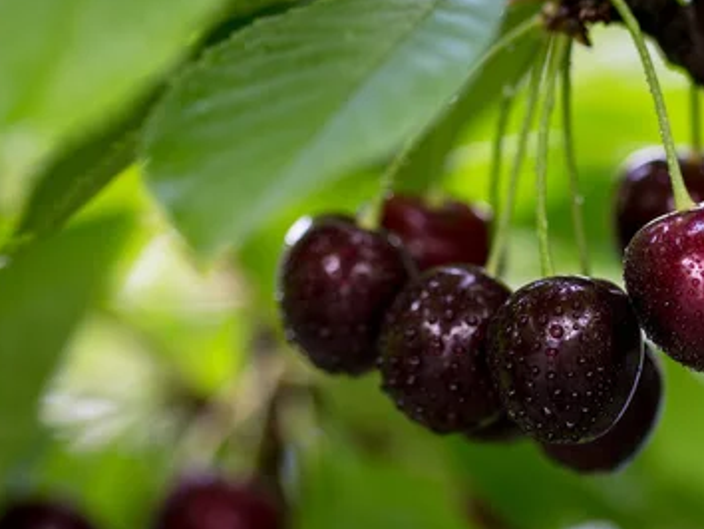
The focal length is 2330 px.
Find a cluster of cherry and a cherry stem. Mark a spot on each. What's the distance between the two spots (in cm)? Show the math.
Cluster of cherry: pixel (577, 319), depth ≈ 29.1 cm
Cherry stem: pixel (543, 154), depth ≈ 31.3 cm
Difference in the image plane ≈ 2.3 cm
Depth difference = 31.3 - 29.1 = 2.2 cm
Total distance = √(difference in the image plane² + depth difference²) = √(2.3² + 2.2²) = 3.2 cm
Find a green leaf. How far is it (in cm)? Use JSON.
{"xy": [2, 390], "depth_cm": 40.1}
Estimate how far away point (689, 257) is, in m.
0.286
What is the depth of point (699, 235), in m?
0.288
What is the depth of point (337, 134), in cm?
26.1
